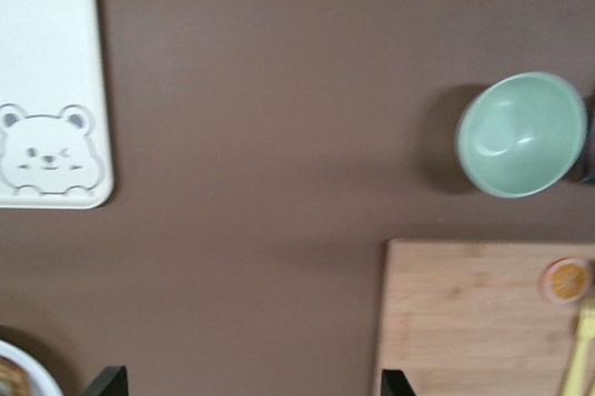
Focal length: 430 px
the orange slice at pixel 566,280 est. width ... 60 millimetres
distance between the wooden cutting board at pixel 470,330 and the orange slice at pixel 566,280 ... 125 millimetres
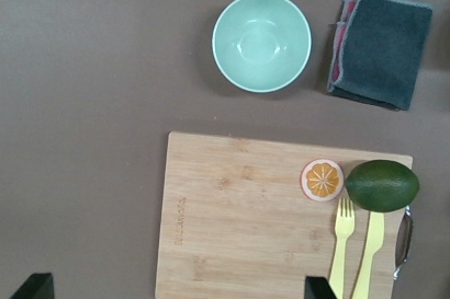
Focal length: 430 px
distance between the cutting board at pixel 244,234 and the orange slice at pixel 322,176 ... 133 millimetres
